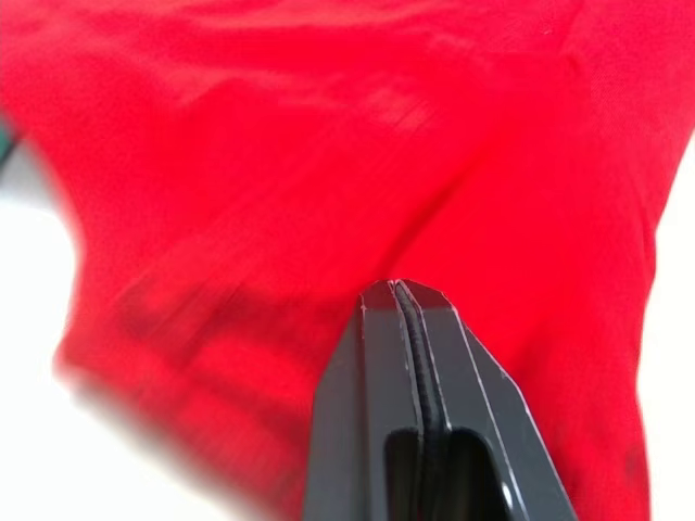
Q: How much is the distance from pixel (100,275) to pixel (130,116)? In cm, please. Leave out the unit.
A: 5.4
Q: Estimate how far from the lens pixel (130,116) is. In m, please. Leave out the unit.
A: 0.131
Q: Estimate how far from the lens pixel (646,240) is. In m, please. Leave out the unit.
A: 0.113
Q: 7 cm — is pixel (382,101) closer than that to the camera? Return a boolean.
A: false
